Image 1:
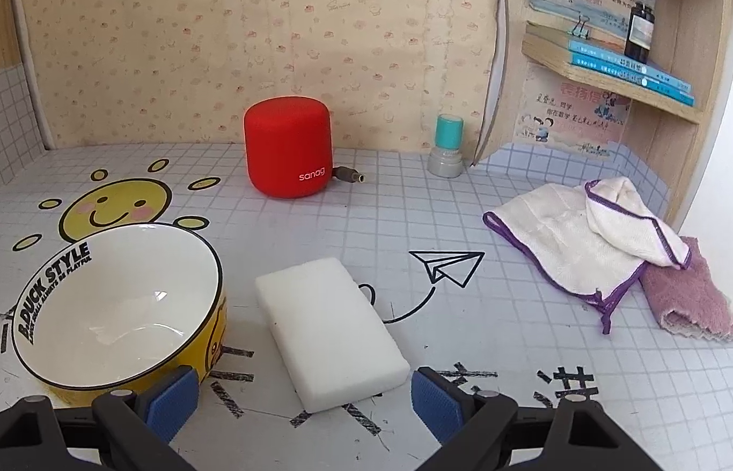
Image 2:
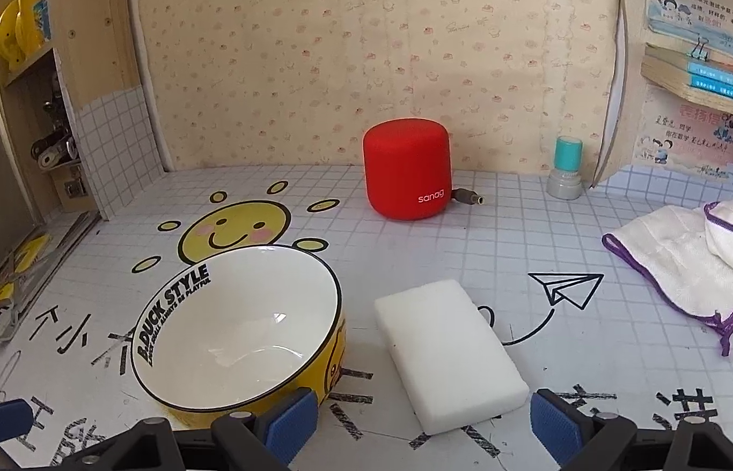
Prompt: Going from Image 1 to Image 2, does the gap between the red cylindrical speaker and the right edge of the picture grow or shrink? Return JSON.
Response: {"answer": "shrink"}

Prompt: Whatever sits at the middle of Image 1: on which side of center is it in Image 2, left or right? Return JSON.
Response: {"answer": "right"}

